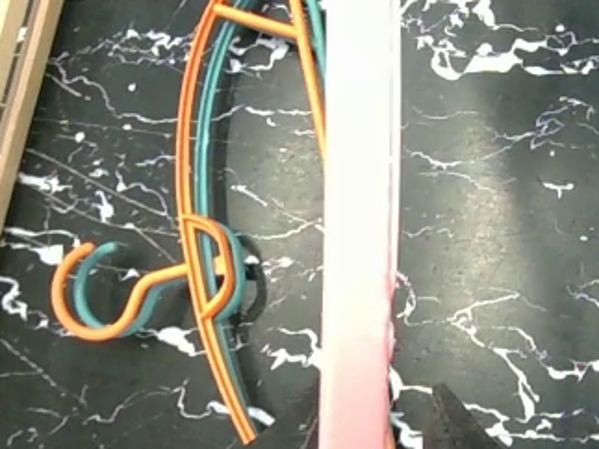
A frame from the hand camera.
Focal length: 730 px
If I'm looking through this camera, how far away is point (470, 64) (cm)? Estimated at 42.3 centimetres.
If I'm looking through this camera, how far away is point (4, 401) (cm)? Estimated at 49.4 centimetres.
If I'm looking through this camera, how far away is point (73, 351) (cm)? Estimated at 48.2 centimetres.
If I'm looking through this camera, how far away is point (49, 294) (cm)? Estimated at 49.7 centimetres.
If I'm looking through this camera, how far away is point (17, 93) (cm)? Estimated at 51.3 centimetres.
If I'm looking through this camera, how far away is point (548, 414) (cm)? Estimated at 36.8 centimetres.
